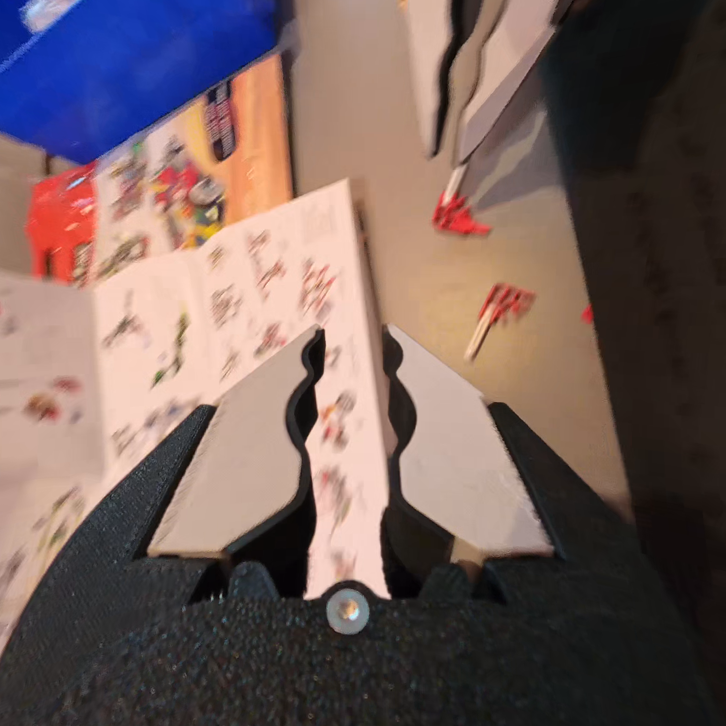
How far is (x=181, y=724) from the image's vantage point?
0.133 feet

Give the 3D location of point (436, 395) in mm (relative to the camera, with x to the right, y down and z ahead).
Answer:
(19, 9, 98)

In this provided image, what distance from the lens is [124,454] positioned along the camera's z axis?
337 millimetres

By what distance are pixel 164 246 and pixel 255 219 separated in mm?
119

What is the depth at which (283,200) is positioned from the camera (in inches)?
11.26

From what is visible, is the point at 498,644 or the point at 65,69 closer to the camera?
the point at 498,644

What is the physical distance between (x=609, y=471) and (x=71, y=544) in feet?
0.742

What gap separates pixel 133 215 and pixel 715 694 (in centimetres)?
50.7

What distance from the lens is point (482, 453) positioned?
3.19 inches

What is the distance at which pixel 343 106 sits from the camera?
0.288 m

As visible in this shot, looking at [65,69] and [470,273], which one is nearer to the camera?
[470,273]

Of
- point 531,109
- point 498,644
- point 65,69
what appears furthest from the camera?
point 65,69

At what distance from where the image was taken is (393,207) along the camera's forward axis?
10.36 inches

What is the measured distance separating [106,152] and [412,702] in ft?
1.708

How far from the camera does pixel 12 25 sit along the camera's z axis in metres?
0.382

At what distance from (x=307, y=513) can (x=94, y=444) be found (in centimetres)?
36.4

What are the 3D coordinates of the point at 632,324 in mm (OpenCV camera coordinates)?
(132, -19, 187)

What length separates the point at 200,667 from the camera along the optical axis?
0.045 meters

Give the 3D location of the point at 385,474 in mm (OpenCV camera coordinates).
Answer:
(13, 65, 219)

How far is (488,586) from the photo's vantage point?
60 millimetres

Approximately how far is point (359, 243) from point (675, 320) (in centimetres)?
17.8

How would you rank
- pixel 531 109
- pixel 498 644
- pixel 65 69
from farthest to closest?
pixel 65 69, pixel 531 109, pixel 498 644
